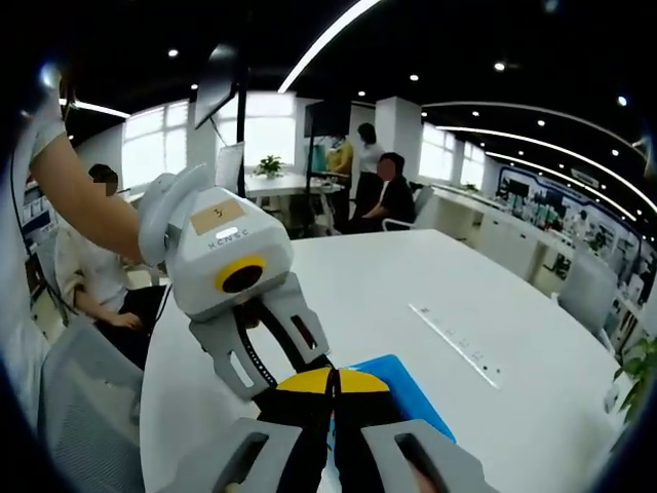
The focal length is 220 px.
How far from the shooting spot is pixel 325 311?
0.451 m

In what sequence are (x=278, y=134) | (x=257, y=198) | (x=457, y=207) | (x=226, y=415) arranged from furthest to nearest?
(x=278, y=134)
(x=457, y=207)
(x=257, y=198)
(x=226, y=415)

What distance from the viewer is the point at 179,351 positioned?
11.83 inches

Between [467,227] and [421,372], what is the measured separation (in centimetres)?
370.5

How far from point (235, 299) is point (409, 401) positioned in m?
0.270

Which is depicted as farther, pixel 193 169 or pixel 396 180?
pixel 396 180

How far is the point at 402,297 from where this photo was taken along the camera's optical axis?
1.671ft

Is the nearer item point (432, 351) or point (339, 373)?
point (339, 373)

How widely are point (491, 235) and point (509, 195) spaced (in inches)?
117.52

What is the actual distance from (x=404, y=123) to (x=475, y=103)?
146.6cm

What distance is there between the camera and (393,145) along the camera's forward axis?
11.208ft

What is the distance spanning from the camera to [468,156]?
474.2cm

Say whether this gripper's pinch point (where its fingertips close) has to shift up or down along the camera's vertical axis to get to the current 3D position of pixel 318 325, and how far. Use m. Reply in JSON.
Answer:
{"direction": "up", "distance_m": 0.019}

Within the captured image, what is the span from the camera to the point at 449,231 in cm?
307.2

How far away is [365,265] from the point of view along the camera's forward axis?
2.113ft

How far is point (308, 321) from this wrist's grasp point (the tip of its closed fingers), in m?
0.035

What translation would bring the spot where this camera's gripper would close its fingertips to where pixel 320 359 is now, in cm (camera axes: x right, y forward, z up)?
(-1.1, 1.2, -0.4)

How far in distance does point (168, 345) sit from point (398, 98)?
4.451 m

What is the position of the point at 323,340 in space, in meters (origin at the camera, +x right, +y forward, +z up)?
(-0.005, 0.143, -0.053)

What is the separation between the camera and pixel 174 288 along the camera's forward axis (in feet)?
0.278

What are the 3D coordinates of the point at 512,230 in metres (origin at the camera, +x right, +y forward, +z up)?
(1.998, 1.754, 0.363)

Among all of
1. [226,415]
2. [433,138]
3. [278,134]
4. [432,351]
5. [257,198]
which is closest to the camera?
[226,415]

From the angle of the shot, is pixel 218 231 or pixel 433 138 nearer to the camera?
pixel 218 231

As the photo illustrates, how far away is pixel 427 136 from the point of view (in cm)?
422.5

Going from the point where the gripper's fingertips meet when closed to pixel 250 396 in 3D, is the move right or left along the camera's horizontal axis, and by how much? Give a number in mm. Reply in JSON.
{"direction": "left", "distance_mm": 55}

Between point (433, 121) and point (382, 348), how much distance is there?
18.643ft

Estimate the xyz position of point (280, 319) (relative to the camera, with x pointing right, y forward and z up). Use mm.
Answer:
(-34, 140, -38)
